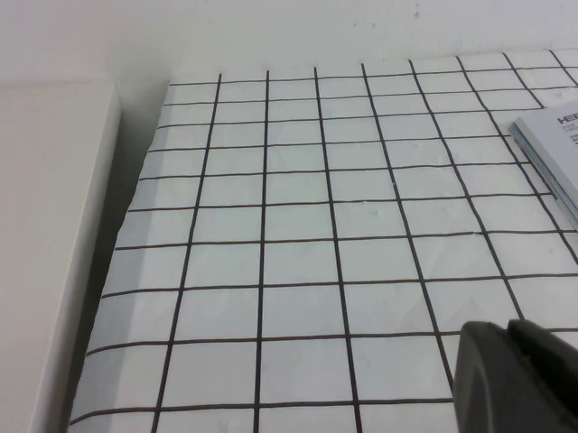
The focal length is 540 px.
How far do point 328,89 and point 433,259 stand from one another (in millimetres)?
252

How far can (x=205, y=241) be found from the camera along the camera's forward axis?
1.263 ft

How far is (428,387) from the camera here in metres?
0.289

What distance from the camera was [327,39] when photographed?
0.560m

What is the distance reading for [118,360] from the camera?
310 millimetres

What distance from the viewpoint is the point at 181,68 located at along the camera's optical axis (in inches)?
22.65

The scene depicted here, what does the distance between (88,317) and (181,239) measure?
8.3 cm

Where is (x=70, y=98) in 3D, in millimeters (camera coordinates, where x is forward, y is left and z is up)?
(558, 218, 127)

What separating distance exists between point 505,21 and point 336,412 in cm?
45.6

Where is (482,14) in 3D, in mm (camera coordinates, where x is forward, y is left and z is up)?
(551, -197, 210)

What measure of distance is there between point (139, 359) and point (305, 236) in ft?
0.458

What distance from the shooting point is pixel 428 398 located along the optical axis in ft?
0.931

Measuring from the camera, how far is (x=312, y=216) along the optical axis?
0.401 meters

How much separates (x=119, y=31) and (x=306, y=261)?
0.334 m

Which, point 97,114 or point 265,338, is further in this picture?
point 97,114

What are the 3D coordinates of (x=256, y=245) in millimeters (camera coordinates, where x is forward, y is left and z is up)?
(379, 21, -15)

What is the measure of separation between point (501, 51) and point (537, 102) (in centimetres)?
9.5

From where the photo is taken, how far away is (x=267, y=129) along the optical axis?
498 millimetres

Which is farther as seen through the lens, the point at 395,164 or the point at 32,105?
the point at 32,105

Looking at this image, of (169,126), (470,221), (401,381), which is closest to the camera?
(401,381)

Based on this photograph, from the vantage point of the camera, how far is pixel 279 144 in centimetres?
47.7

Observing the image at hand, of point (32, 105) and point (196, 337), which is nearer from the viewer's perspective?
point (196, 337)

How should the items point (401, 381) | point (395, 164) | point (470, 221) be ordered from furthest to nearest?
point (395, 164) > point (470, 221) > point (401, 381)
